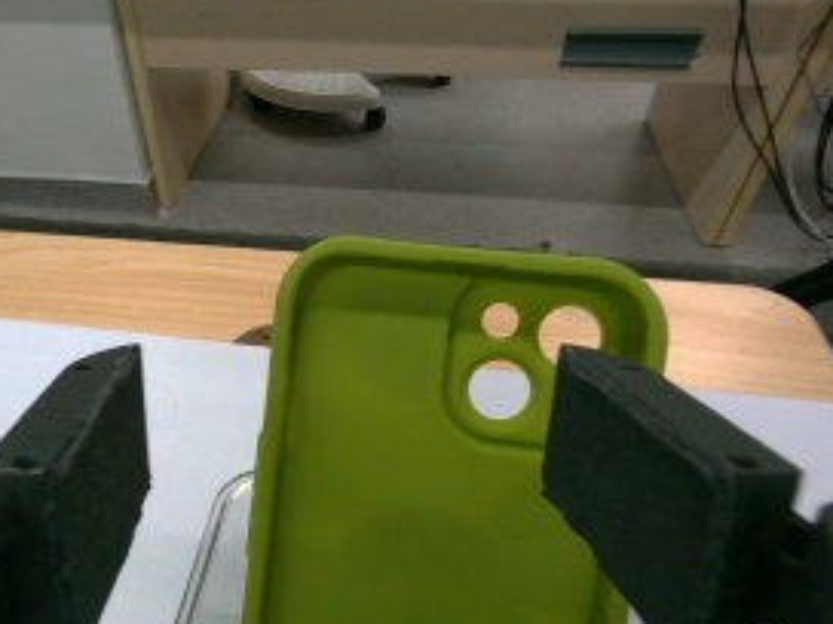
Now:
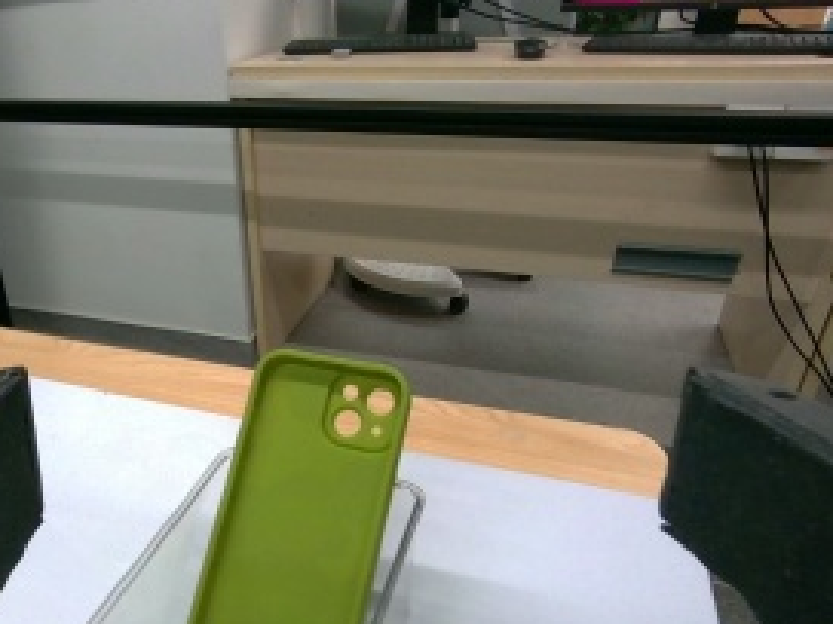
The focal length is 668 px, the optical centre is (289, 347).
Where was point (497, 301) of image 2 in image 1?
[416, 111]
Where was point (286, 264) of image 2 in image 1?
[176, 84]
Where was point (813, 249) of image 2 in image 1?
[781, 21]
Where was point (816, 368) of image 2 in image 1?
[765, 158]
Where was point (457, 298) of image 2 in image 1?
[374, 111]
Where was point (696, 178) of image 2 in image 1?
out of view
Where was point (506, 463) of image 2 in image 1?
hidden
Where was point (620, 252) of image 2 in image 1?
[570, 40]
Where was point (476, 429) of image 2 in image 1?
hidden
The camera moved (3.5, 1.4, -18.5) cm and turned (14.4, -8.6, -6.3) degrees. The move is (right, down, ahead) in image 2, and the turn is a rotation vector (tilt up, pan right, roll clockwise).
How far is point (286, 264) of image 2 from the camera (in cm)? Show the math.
Match in image 1: (176, 84)
Lens distortion: small
Without the rotation = (176, 84) rotated by (-14.4, 8.6, 6.3) degrees = (300, 261)
Parallax in x = 300 - 286 = 14 px
Pixels from centre = 300 - 289 = 11 px
Depth = (focal length * move right - pixels from centre * move ahead) / parallax = (668 * 3.5 - 11 * (-18.5)) / 14 = (2338 - (-203.5)) / 14 = 2541.5 / 14 = 181.5 cm
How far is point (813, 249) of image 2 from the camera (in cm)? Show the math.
Match in image 1: (781, 21)
Lens distortion: small
Without the rotation = (781, 21) rotated by (-14.4, 8.6, 6.3) degrees = (932, 243)
Parallax in x = 932 - 813 = 119 px
Pixels from centre = 932 - 289 = 643 px
Depth = (focal length * move right - pixels from centre * move ahead) / parallax = (668 * 3.5 - 643 * (-18.5)) / 119 = (2338 - (-11895.5)) / 119 = 14233.5 / 119 = 119.6 cm
